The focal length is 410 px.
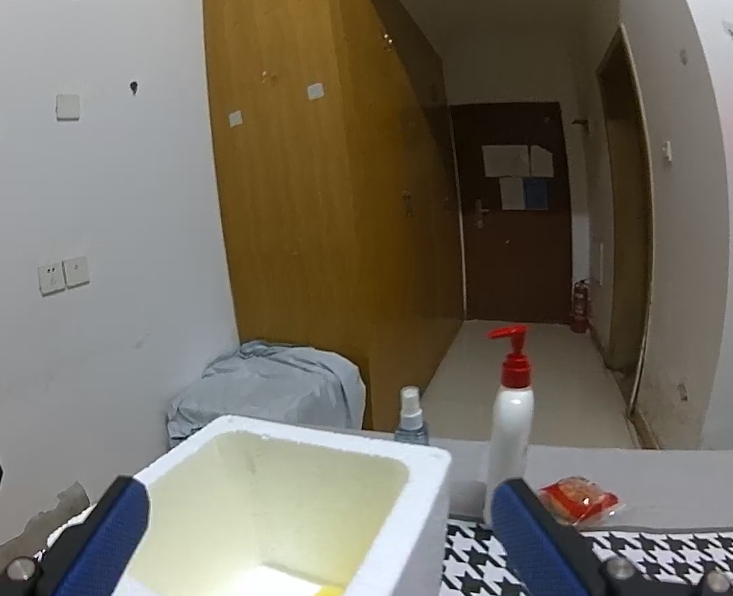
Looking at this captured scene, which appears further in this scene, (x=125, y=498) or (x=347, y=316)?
(x=347, y=316)

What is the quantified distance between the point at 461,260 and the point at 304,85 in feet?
8.865

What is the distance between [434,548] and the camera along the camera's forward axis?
20.0 centimetres

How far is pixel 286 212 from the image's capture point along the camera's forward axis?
1.515 m

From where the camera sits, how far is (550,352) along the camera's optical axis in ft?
9.579

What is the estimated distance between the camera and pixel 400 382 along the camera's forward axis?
1.931 metres

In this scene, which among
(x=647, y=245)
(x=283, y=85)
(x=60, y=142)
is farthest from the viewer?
(x=647, y=245)

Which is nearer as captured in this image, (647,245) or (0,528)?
(0,528)

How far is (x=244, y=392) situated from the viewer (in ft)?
4.320

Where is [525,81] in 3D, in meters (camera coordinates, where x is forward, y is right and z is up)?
(3.234, 1.490, 2.033)

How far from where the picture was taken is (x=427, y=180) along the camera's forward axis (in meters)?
2.523

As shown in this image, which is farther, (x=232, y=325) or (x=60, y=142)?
(x=232, y=325)

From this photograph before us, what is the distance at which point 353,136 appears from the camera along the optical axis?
1429mm

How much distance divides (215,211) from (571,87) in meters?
3.323

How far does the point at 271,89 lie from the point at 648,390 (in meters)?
2.126

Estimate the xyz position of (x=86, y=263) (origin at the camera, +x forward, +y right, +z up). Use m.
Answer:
(1.027, -0.827, 0.134)

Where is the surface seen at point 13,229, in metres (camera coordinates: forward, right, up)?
(0.794, -0.924, 0.232)

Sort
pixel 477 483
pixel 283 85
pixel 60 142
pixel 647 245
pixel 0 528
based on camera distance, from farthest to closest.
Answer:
pixel 647 245, pixel 283 85, pixel 60 142, pixel 0 528, pixel 477 483

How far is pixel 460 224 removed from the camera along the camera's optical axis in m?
3.763

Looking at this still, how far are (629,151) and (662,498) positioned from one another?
8.227 feet

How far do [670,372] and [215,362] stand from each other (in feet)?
6.300

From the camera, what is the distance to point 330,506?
0.838 ft

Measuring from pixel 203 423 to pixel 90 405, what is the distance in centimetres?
38.2
